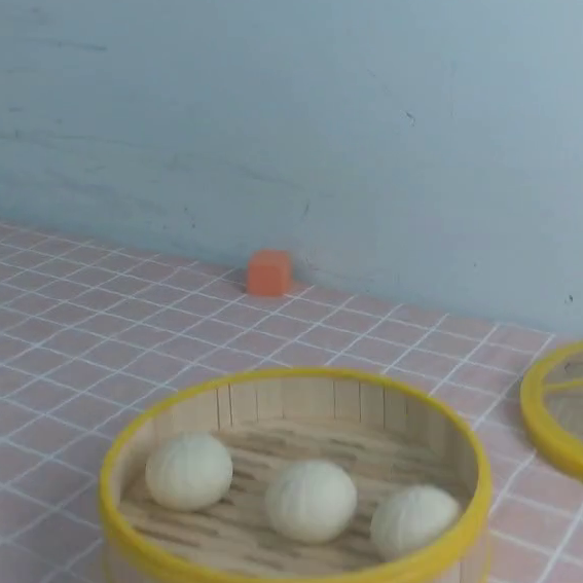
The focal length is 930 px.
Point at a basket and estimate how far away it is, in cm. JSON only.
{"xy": [206, 573], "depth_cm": 46.0}
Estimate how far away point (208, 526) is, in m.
0.550
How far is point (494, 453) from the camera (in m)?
0.672
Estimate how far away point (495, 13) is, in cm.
73.4
